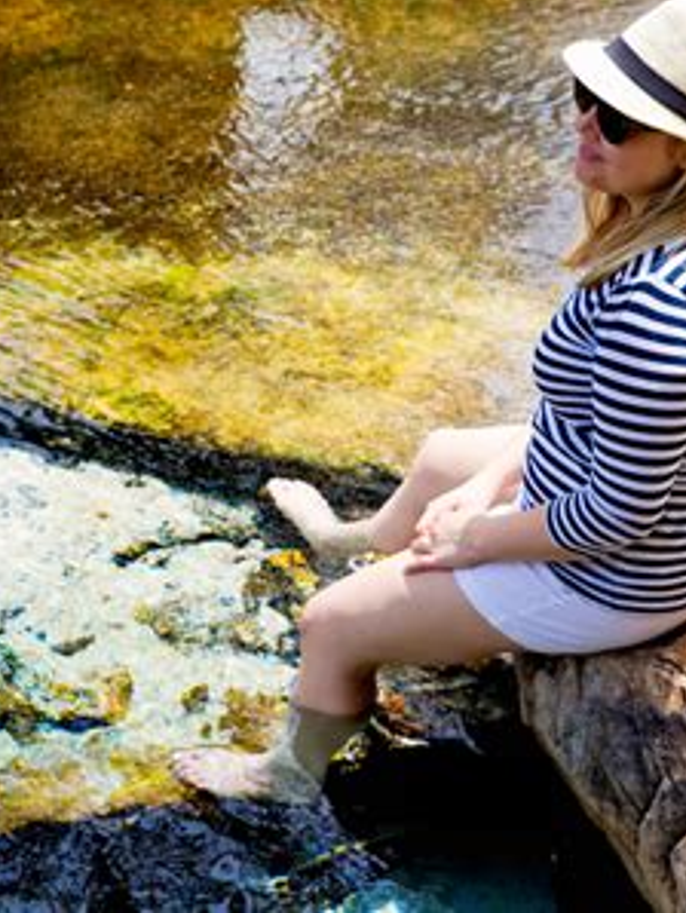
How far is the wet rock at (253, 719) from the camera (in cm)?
351.1
